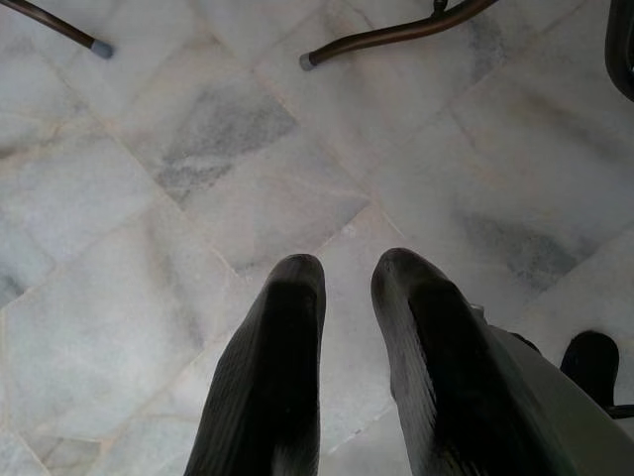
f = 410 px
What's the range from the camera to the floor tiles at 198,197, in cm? 67 centimeters.
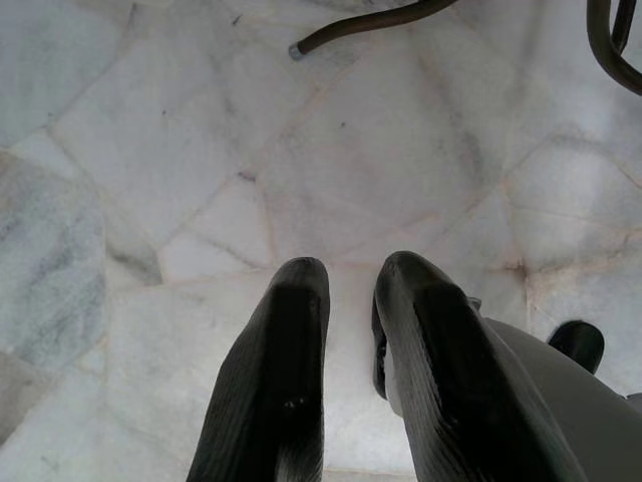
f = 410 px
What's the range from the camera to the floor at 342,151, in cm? 66 centimeters.
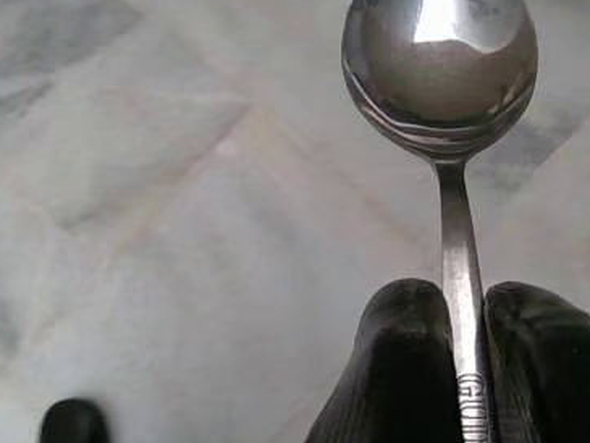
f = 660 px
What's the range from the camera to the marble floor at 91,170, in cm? 74 centimeters.
